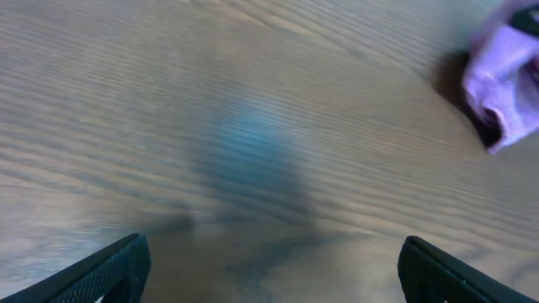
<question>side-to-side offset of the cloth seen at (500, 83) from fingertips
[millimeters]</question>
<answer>right 225</answer>
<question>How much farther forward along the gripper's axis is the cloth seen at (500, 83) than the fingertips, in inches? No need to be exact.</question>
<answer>8</answer>
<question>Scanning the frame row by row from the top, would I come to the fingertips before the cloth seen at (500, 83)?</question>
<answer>no</answer>
